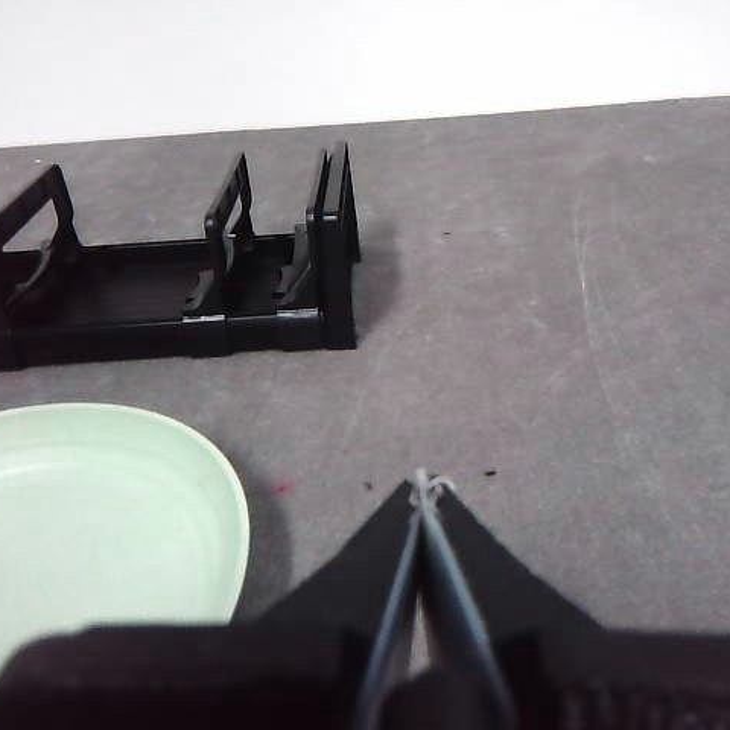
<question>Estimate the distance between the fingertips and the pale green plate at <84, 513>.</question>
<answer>Approx. 21.2 centimetres</answer>
